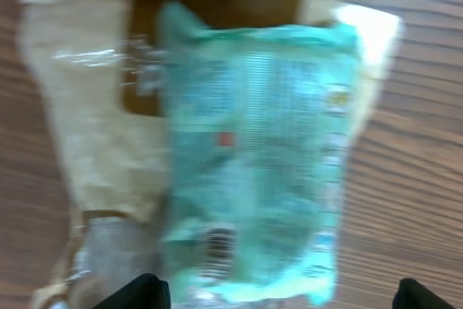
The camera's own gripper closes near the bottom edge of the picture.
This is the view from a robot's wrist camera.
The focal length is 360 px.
Input: How much more must the gripper move forward for its fingers to be level with the teal packet at (258, 90)? Report lengths in mm. Answer in JSON.
Output: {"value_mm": 60}
Input: Determine, in the wrist camera frame, whether the TCP must shift up or down to point straight at the teal packet at (258, 90). Answer in JSON.
Output: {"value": "up"}
Input: The teal packet at (258, 90) sideways from the fingers: how far? Report lengths in mm. Answer in JSON. Count right as positive.
Output: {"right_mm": -6}
